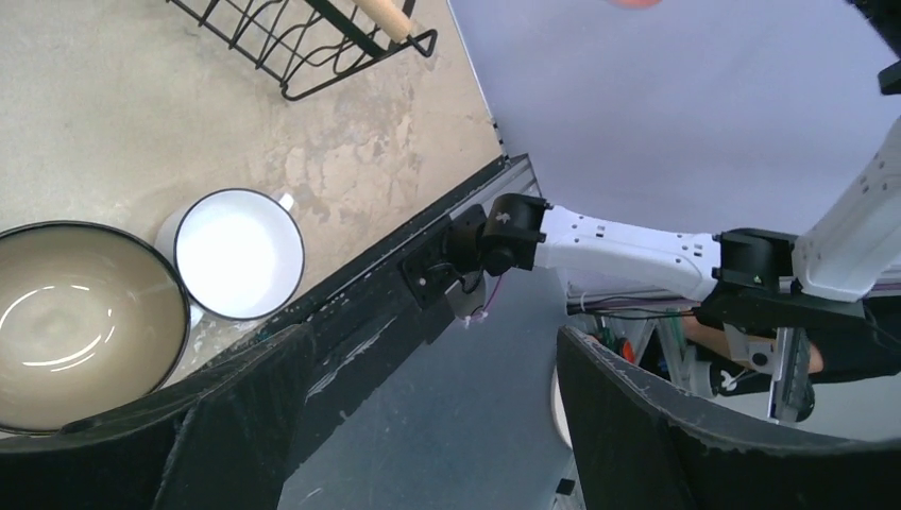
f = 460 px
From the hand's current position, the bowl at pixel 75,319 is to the left.
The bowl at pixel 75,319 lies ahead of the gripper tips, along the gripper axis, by 9.9 cm.
